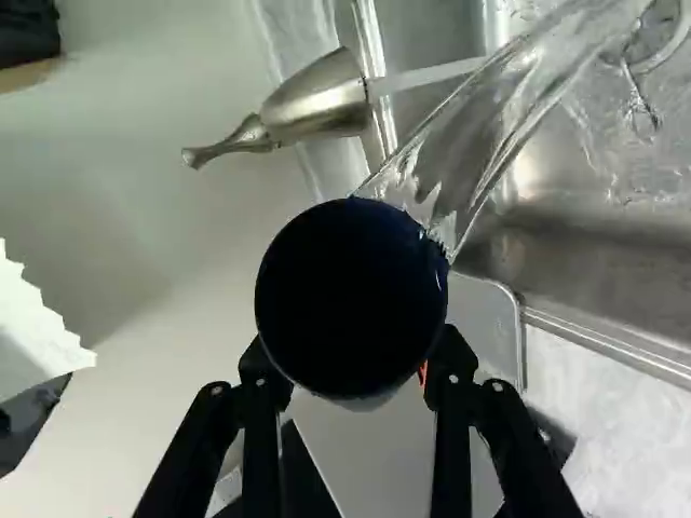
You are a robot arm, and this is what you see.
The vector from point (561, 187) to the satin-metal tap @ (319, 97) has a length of 422 millimetres.
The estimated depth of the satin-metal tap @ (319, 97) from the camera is 166 millimetres.
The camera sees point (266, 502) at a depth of 80 millimetres.
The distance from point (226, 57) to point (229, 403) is 474 millimetres.
